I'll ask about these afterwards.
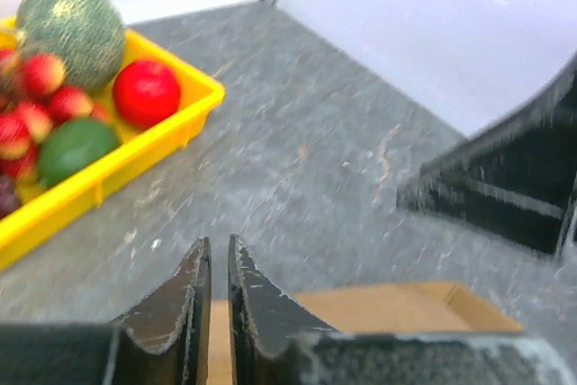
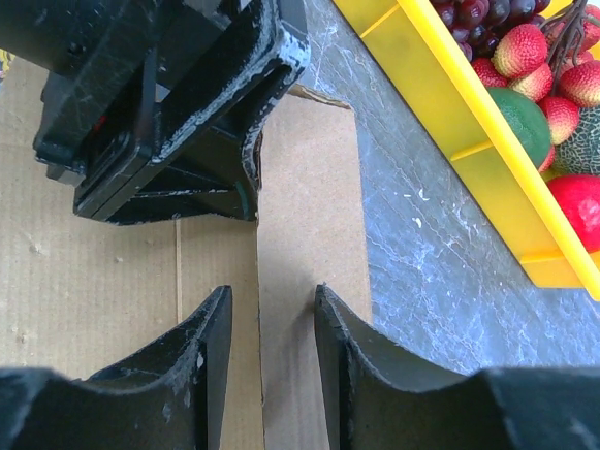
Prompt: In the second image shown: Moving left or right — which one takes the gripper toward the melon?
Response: right

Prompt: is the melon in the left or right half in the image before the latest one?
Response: left

